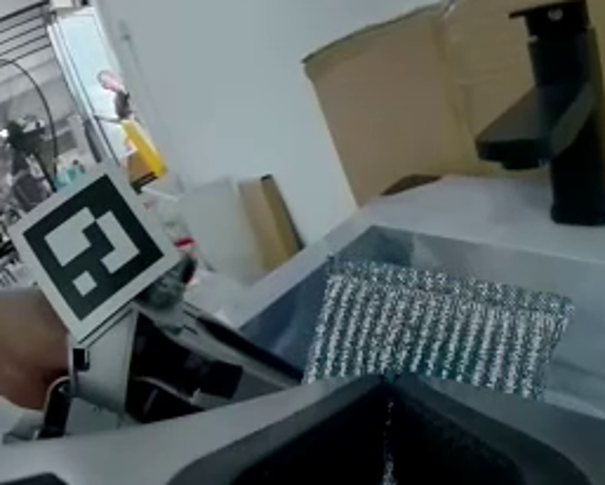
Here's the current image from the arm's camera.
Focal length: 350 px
[request] How far is the spot at pixel (589, 201) from where the picture was taken?
[reply] 8.0 inches
[request] In terms of distance from the camera, does the spot at pixel (582, 45) exceed the spot at pixel (156, 43)? Return a boolean.
[reply] false
[request] Is the spot at pixel (497, 78) set back farther from the camera than the spot at pixel (194, 118)? Return a boolean.
[reply] false
[request] Now find how far the spot at pixel (589, 201) is from the spot at pixel (387, 238).
[reply] 8.1 inches
[request] Work out how far the spot at pixel (387, 238) is from the camera's viewpoint.
[reply] 14.5 inches
[request] What's the camera's distance to the spot at pixel (161, 90)?
[reply] 51.2 inches
